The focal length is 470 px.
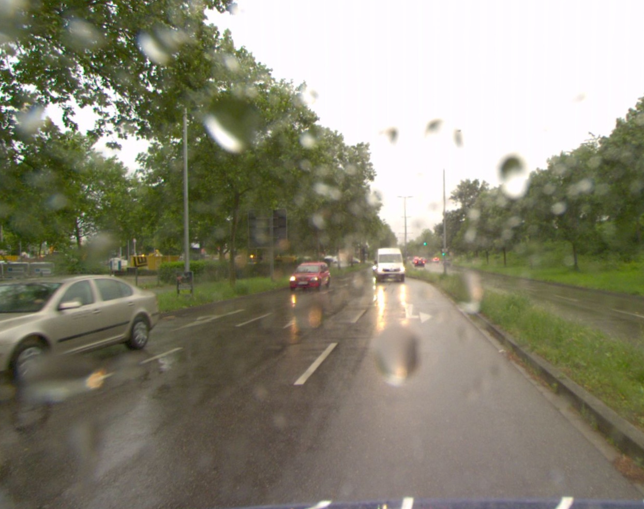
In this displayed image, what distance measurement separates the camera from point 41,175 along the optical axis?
49.5ft

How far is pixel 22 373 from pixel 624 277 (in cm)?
2954

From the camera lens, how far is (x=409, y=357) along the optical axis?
7.86 m

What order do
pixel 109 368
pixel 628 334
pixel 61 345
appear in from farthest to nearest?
pixel 628 334 > pixel 109 368 > pixel 61 345

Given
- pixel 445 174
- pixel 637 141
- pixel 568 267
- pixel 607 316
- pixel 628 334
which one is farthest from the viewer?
pixel 568 267

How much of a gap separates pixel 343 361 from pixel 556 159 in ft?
113

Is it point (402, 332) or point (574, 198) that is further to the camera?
point (574, 198)

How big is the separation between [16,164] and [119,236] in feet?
123

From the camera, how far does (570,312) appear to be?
1380 cm

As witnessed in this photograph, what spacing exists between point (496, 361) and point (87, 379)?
6312mm

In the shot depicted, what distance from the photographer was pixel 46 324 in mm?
7575

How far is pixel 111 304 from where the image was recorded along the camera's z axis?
31.3ft

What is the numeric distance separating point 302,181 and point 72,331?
20844mm

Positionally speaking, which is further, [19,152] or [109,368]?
[19,152]

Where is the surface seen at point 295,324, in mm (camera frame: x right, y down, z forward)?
(-579, 1909, 13211)

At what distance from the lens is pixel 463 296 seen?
50.5 ft

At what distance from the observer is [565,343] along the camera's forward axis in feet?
21.9

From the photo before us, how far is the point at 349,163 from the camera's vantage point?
48.6 m

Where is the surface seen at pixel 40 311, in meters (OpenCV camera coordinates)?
(-4.07, 0.86, 8.00)

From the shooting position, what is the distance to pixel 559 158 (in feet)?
119

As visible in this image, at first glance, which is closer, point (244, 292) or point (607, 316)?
point (607, 316)

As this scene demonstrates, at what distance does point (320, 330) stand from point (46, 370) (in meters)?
5.61

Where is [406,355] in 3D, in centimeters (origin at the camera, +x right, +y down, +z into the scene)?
(153, 175, 795)
